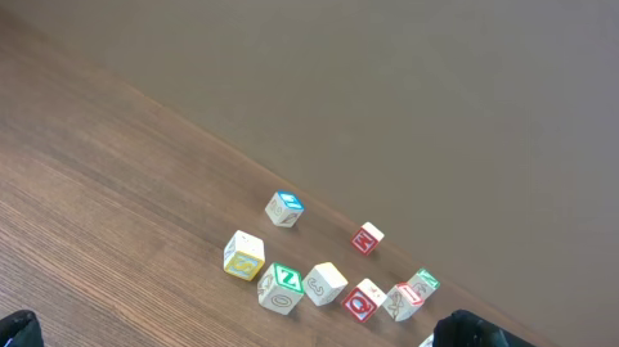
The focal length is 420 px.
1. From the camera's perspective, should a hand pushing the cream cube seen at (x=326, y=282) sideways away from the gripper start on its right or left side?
left
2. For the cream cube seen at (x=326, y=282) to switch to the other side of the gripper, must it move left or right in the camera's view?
left
